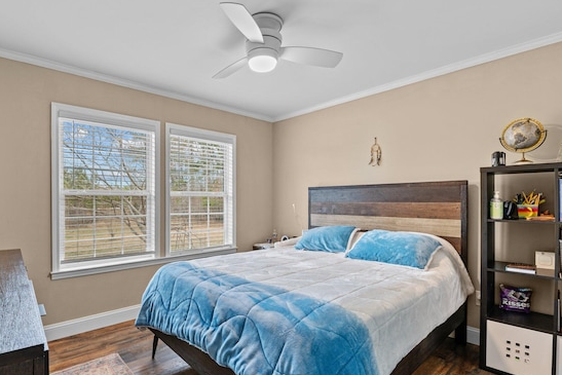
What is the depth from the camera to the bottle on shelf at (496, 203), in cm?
247.5
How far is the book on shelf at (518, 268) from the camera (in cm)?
241.0
